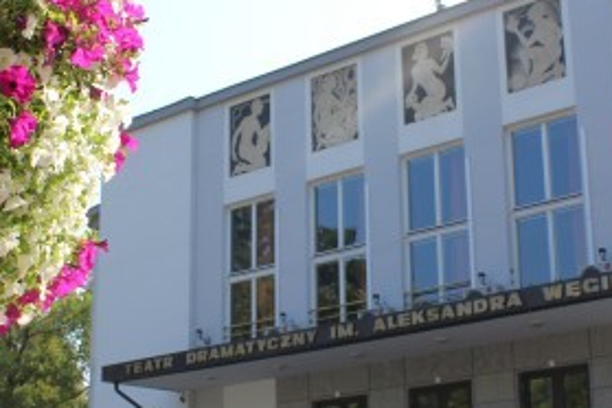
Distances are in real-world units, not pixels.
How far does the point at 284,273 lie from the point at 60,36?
21150 mm

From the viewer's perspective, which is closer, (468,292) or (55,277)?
(55,277)

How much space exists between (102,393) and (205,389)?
9.93 feet

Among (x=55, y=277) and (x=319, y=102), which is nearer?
(x=55, y=277)

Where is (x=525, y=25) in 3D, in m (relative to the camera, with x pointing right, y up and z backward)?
(3.60, 2.94, -22.17)

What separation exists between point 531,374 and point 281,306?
5.44 meters

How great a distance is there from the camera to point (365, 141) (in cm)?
2395

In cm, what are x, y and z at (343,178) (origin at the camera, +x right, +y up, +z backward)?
(67, 46, -2431)

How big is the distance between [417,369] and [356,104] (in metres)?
5.20

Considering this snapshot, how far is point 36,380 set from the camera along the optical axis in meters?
47.7

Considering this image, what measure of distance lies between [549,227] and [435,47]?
4.26 meters

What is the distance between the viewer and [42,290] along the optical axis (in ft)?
13.0

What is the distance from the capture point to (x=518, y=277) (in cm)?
2104

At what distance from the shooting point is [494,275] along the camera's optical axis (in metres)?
21.3

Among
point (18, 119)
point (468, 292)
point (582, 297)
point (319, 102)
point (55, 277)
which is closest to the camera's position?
point (18, 119)

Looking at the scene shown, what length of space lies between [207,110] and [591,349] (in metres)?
10.5

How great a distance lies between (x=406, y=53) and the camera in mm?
23899

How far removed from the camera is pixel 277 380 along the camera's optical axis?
24.2 metres

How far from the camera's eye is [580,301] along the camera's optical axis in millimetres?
18144

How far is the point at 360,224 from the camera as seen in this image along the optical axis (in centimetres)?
2364

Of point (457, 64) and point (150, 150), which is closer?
point (457, 64)

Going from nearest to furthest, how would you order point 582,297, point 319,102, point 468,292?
point 582,297, point 468,292, point 319,102

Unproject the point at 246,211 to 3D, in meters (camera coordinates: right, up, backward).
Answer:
(-1.15, -0.15, -25.93)
